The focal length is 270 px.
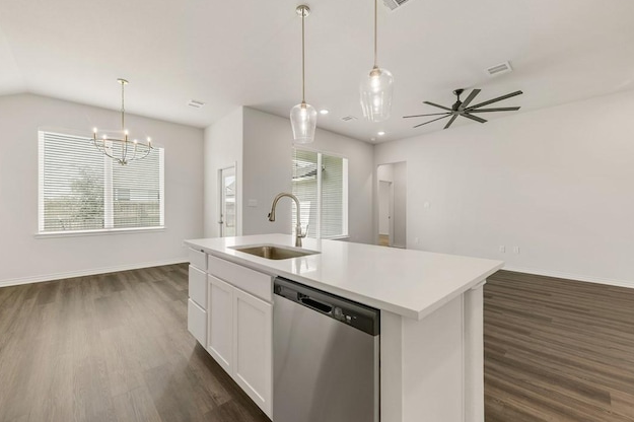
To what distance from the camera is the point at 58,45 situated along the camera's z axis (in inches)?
114

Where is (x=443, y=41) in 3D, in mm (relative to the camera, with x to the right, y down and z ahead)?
(1351, -1807, 2798)

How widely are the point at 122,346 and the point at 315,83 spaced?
3772 millimetres

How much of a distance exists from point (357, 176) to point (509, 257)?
3733 mm

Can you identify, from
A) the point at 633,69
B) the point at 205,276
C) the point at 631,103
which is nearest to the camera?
the point at 205,276

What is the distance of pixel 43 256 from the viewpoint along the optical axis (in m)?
4.29

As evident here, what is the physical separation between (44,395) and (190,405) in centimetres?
99

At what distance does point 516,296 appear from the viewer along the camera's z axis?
11.6 feet

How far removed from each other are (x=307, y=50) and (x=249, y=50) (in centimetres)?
67

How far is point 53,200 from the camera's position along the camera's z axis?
4403mm

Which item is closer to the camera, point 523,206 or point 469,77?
point 469,77

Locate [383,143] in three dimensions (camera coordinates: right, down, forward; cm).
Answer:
(186, -187, 731)

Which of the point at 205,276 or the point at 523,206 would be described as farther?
the point at 523,206

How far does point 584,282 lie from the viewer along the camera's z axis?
427 centimetres

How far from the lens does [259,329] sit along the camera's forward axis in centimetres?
149

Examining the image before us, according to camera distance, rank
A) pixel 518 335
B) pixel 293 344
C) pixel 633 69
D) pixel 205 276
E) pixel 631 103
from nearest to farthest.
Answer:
pixel 293 344
pixel 205 276
pixel 518 335
pixel 633 69
pixel 631 103

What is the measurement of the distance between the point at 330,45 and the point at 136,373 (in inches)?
137

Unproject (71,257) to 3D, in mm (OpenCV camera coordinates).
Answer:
(-4161, 783, 4534)

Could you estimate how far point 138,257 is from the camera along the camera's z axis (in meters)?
5.20

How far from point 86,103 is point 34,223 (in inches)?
84.4

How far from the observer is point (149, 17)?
8.11 ft

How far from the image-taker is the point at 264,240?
2.50m
